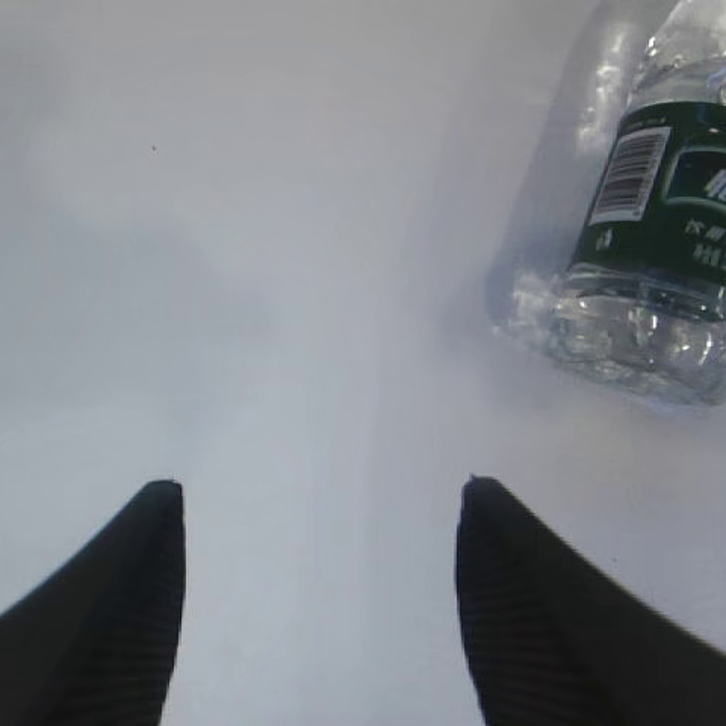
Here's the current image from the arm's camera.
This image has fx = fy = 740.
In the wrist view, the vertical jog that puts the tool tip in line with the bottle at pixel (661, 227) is 2.3 cm up.
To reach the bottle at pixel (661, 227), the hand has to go right.
